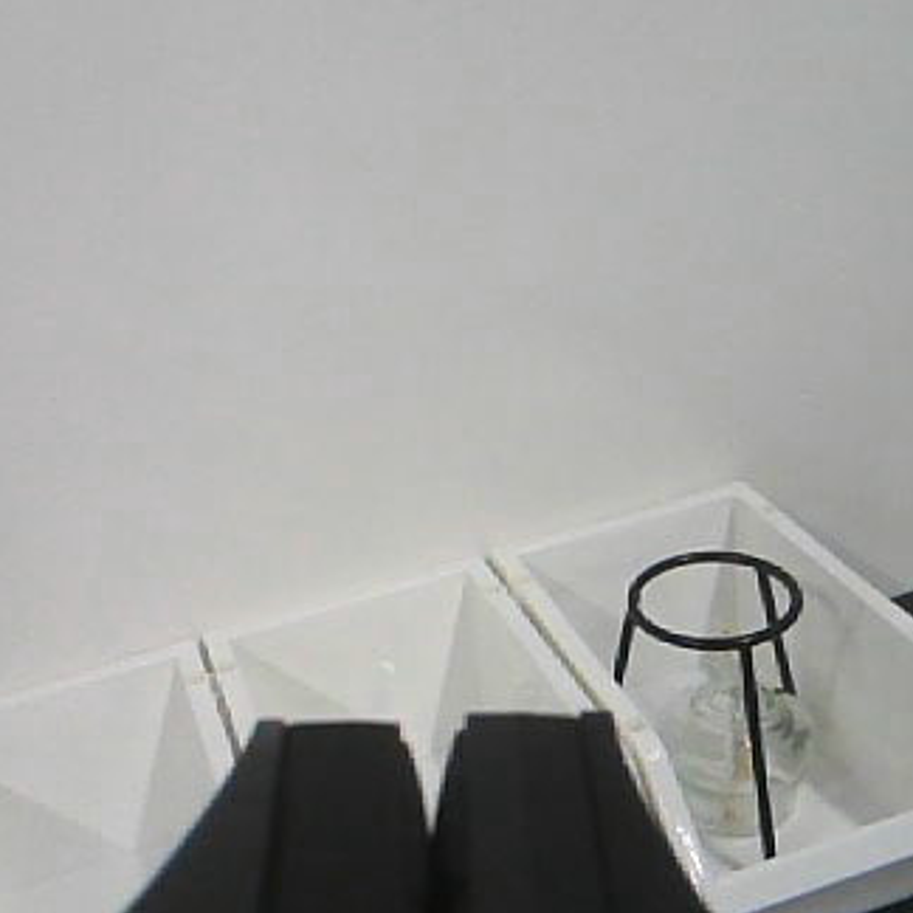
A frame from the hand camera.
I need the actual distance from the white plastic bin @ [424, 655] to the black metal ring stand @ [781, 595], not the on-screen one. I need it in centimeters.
19.2 cm
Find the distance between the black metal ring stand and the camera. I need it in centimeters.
70.6 cm
